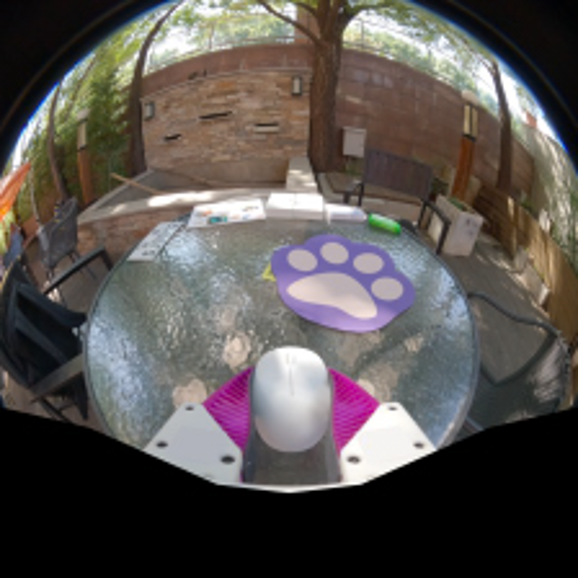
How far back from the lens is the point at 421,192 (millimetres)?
1219mm
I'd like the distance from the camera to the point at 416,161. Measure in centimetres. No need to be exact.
114cm
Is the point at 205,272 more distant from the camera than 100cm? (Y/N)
N
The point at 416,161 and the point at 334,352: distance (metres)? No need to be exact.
1.48m
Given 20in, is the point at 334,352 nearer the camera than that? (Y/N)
Y
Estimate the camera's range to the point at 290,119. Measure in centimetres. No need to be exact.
240cm
